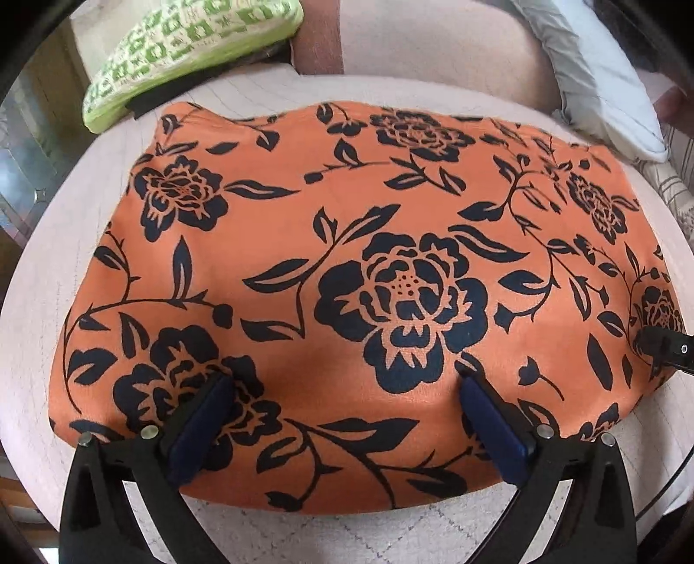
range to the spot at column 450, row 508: 9 cm
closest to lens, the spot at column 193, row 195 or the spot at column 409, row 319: the spot at column 409, row 319
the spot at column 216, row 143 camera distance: 16 cm
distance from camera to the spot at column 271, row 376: 10 cm
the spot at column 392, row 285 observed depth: 11 cm
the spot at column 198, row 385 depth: 10 cm
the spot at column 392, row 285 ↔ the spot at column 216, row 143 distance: 17 cm
